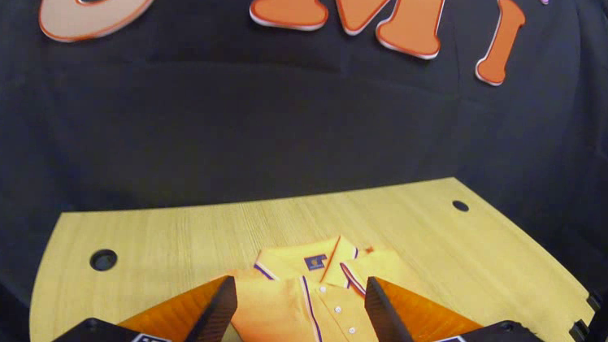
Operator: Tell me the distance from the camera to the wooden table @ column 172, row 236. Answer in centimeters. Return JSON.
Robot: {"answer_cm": 44.5}
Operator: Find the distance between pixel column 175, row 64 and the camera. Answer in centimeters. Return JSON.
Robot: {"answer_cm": 34.6}
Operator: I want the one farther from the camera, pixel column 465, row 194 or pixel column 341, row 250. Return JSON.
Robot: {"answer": "pixel column 465, row 194"}
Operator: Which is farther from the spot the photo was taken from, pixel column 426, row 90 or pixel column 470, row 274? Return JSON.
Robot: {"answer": "pixel column 426, row 90"}
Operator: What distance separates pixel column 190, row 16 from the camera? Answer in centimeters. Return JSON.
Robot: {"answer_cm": 30.5}
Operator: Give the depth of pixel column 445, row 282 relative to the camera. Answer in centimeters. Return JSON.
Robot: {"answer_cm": 40.0}
